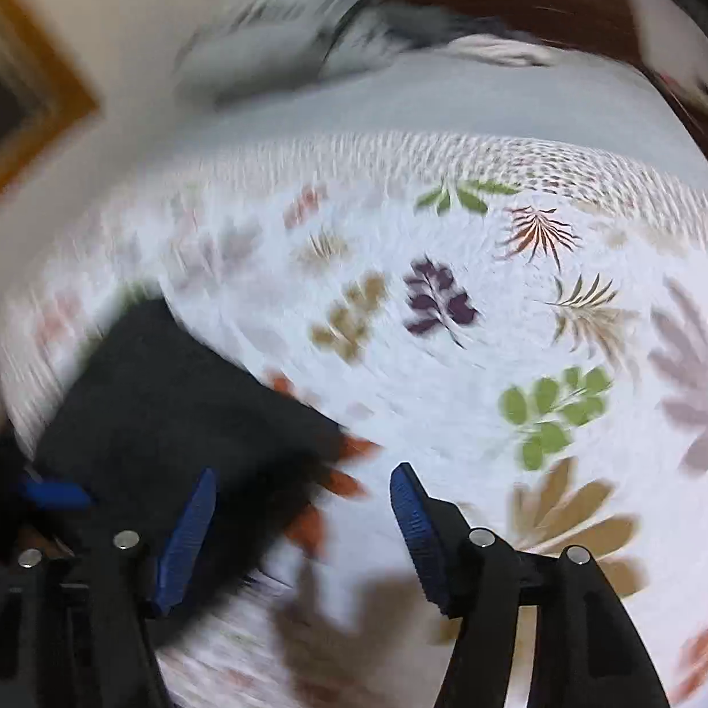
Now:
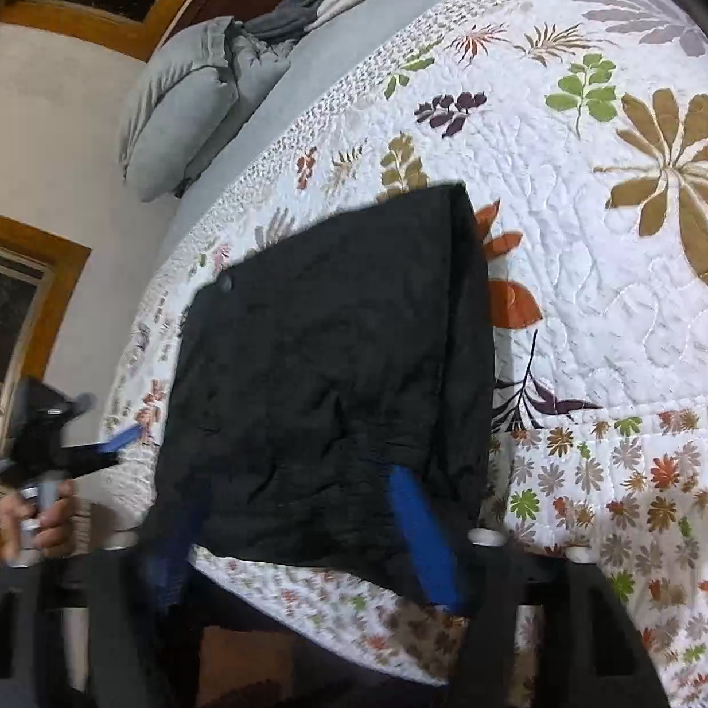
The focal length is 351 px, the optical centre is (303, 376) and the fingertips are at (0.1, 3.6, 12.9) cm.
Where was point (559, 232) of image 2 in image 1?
[387, 524]
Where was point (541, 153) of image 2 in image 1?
[450, 441]
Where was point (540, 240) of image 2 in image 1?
[371, 514]
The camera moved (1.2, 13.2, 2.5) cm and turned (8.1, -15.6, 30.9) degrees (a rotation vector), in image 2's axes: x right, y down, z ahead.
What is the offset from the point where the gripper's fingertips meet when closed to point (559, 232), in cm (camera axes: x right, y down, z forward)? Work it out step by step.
In image 1: (387, 524)
Lens distortion: too large to triangulate
Depth by eye ≈ 12.8 cm
Right of the camera ≈ 12.7 cm
Down from the camera ≈ -7.2 cm
Offset = (right, down, depth) - fingertips = (12.7, -7.2, 12.8) - (0.1, 3.6, 12.9) = (12.6, -10.8, -0.1) cm
If I closed now, would that point be between the fingertips? no
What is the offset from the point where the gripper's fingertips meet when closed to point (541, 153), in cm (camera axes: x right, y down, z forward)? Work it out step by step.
In image 1: (450, 441)
Lens distortion: too large to triangulate
Depth by eye ≈ 13.9 cm
Right of the camera ≈ 14.1 cm
Down from the camera ≈ -13.2 cm
Offset = (right, down, depth) - fingertips = (14.1, -13.2, 13.9) - (0.1, 3.6, 12.9) = (14.0, -16.8, 1.0) cm
If I closed now, would that point be between the fingertips? no
